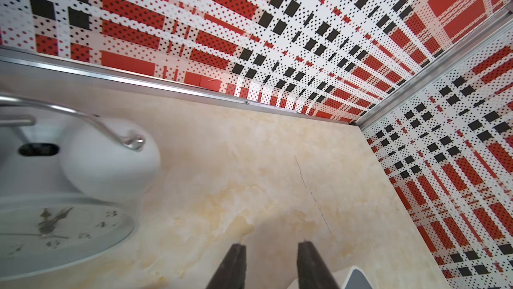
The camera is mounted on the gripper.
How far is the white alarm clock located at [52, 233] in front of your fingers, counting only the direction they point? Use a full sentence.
The remaining forward travel before the fingers are even with the white alarm clock located at [52, 233] is 2.8 centimeters.
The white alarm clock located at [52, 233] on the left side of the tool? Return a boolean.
true
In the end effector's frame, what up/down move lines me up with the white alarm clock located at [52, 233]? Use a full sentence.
The up/down offset of the white alarm clock located at [52, 233] from the tool axis, in the gripper's frame, is 2.0 centimeters down.
